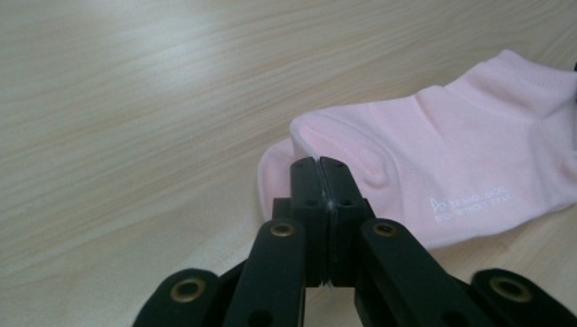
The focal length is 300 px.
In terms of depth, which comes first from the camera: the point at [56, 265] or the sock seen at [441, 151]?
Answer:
point at [56, 265]
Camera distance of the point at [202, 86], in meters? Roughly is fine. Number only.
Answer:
0.18
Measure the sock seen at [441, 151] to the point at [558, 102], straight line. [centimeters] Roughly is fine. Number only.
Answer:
7
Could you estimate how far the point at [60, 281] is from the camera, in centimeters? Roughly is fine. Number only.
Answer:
11
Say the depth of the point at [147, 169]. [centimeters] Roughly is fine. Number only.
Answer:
15
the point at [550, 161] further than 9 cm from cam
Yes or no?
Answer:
Yes
